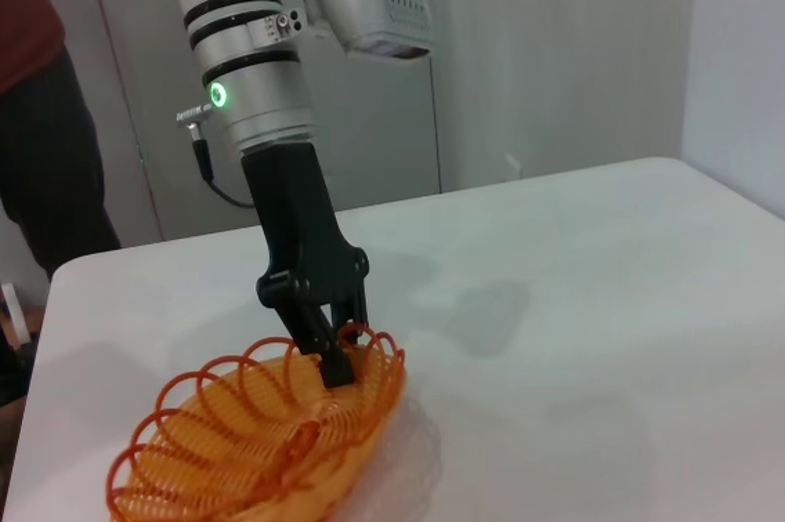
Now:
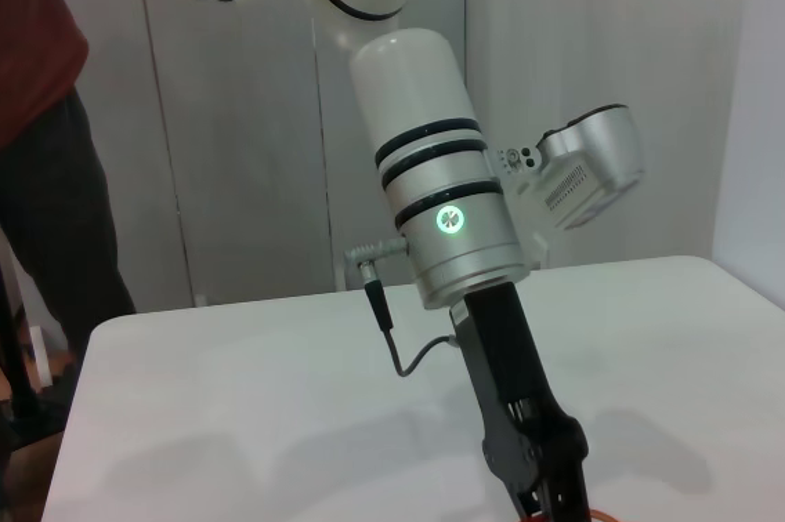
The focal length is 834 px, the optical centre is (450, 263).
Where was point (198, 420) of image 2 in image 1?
[168, 353]
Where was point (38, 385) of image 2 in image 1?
[16, 342]
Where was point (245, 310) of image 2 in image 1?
[209, 242]
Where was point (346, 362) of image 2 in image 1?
hidden
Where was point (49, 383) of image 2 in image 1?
[26, 339]
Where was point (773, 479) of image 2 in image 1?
[748, 367]
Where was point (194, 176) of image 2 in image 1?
[153, 119]
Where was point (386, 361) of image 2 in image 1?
hidden
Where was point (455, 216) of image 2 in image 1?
moved
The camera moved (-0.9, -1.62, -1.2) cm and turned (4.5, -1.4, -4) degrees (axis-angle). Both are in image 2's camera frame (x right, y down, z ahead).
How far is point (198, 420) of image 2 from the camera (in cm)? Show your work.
Same point in image 1: (168, 353)
Lens distortion: small
Corrected for the turn = (168, 353) rotated by (-4.5, 1.4, 4) degrees = (180, 400)
Shift in y = 400 − 420 = -20 px
Pixels from centre = 400 − 263 = 137 px
Depth = (focal length × move down − pixels from centre × move ahead) / shift = (834 × (-1.62) − 137 × (-1.2)) / (-20) = (-1351.08 − (-164.4)) / (-20) = -1186.68 / (-20) = 59.3 cm
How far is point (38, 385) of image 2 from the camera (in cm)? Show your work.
Same point in image 1: (16, 342)
Lens distortion: small
Corrected for the turn = (16, 342) rotated by (-4.5, 1.4, 4) degrees = (31, 377)
Shift in y = 377 − 385 = -8 px, too small to triangulate
Depth ≈ 200.0 cm
